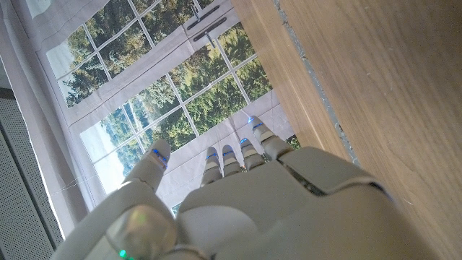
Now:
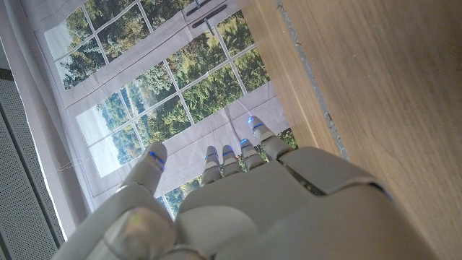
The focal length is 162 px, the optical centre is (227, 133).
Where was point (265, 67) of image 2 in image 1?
[267, 76]
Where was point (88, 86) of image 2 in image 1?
[91, 103]
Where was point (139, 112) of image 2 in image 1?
[143, 126]
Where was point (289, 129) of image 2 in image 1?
[294, 136]
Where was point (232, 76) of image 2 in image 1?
[235, 86]
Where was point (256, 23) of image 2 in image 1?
[257, 33]
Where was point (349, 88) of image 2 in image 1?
[363, 103]
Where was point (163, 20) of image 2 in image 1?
[164, 35]
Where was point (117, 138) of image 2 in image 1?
[122, 153]
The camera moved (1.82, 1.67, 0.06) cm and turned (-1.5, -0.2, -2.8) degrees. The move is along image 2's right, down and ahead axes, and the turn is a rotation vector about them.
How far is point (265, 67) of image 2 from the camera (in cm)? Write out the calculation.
Match in image 1: (267, 76)
Lens distortion: small, but non-square pixels can throw off triangulation
Depth by eye ≈ 49.5 cm
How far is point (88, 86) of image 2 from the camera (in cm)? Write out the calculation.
Match in image 1: (91, 103)
Lens distortion: small
Corrected for the turn = (91, 103) rotated by (1.5, 0.2, 2.8) degrees = (93, 92)
Shift in y = 92 − 86 = 6 px, too small to triangulate
Depth by eye ≈ 59.1 cm
